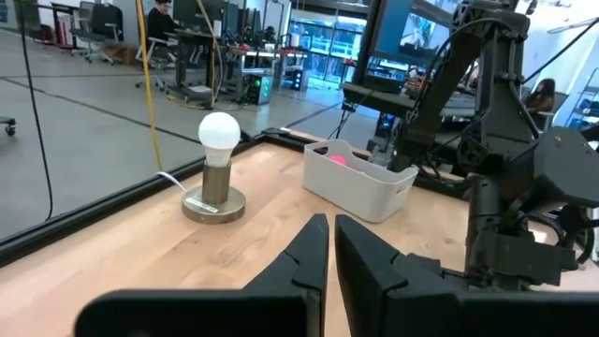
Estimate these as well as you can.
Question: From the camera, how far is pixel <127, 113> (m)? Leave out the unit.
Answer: 3.46

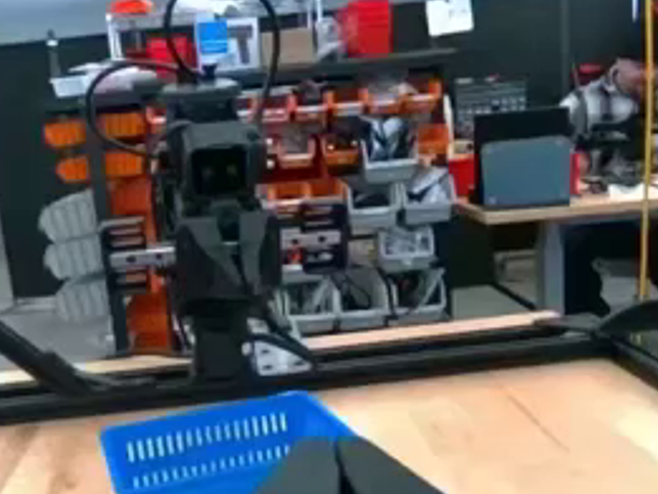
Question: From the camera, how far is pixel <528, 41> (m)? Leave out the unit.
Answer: 3.95

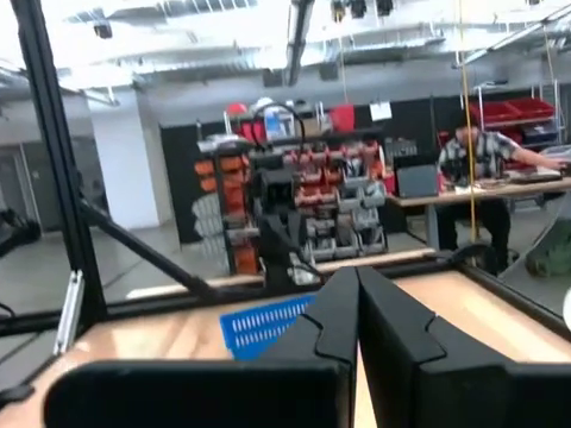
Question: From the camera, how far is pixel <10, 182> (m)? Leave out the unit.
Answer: 4.33

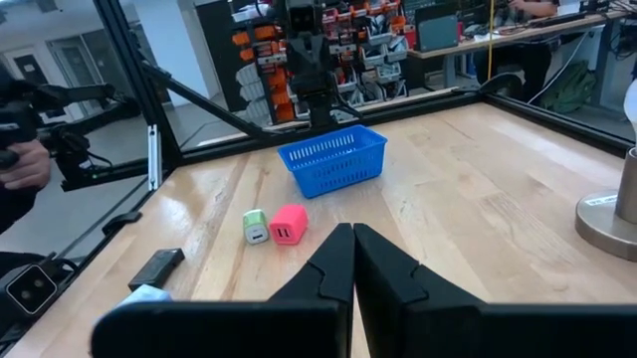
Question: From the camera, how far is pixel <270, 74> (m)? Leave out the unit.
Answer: 2.46

